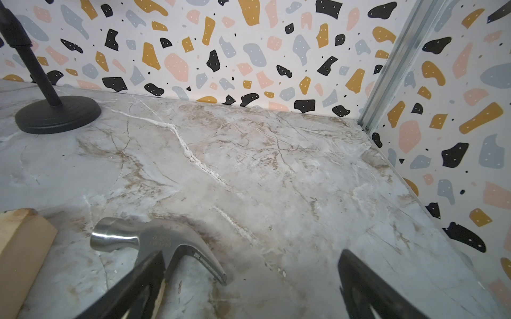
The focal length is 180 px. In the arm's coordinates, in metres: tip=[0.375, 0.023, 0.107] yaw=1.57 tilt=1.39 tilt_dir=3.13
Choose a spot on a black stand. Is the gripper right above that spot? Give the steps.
Black stand: at (56, 114)
Spot straight below the gripper: (243, 317)
Gap right in the picture ~ -0.336 m
Gap up in the picture ~ 0.239 m
Picture right, in the arm's axes = (cos(yaw), sin(yaw)) = (cos(1.57), sin(1.57)) = (0.001, 1.000)
Picture up, in the arm's axes = (-sin(yaw), cos(yaw)) = (-1.000, 0.001)
Move = gap right * picture right + gap up * picture up = -0.336 * (0.001, 1.000) + 0.239 * (-1.000, 0.001) = (-0.239, -0.336) m
Target = tip + move = (0.375, 0.023) + (-0.239, -0.336) = (0.136, -0.313) m
Distance to move = sqrt((-0.239)**2 + (-0.336)**2) = 0.412 m
Lined up (within 0.02 m)? 0.412 >= 0.02, so no
